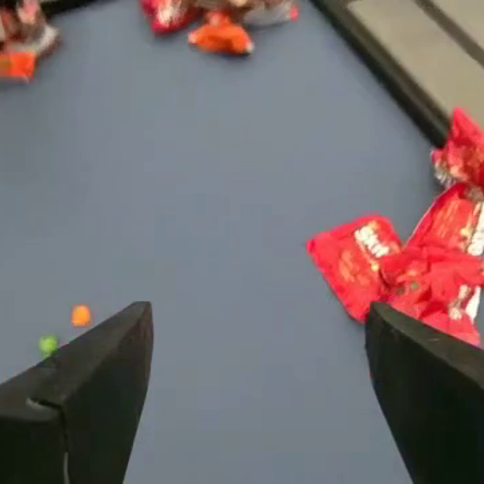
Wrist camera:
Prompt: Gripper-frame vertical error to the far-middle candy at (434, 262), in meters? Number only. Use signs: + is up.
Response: -0.070

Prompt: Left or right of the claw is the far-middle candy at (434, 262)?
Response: right

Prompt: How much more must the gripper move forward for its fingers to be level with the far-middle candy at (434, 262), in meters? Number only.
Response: 0.199

